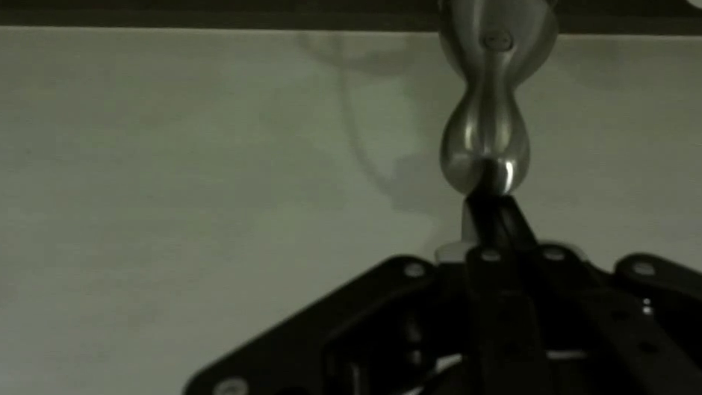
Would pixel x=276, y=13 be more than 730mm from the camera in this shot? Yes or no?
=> No.
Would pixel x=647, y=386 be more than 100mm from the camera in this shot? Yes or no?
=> No.
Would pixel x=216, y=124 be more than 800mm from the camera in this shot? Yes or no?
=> No.
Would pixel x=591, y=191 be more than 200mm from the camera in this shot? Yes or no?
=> Yes.
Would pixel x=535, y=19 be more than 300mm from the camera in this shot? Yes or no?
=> No.
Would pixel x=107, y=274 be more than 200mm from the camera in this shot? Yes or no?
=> Yes.
